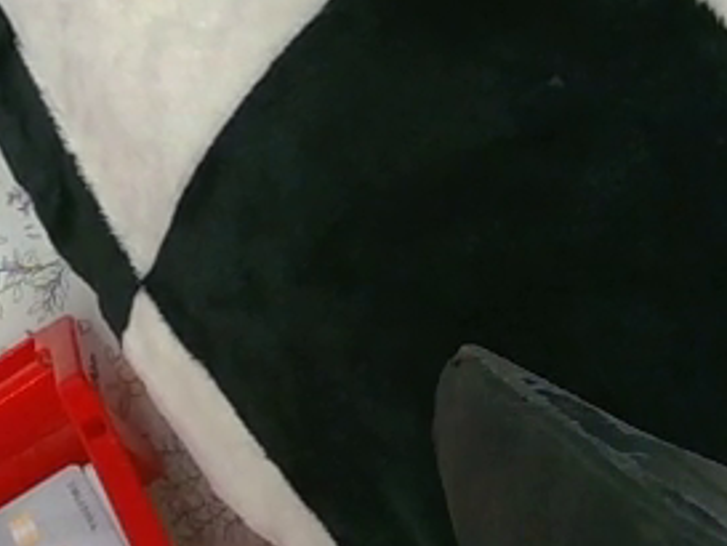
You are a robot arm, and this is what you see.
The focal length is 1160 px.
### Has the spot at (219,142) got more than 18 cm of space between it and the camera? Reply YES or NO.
YES

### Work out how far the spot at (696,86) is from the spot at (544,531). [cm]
approximately 12.7 cm

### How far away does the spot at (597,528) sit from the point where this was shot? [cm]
approximately 10.7 cm

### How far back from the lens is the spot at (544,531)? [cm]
approximately 12.0 cm

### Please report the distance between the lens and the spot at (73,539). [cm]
approximately 37.4 cm

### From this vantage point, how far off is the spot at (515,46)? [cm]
approximately 23.6 cm

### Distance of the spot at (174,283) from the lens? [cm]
approximately 30.1 cm

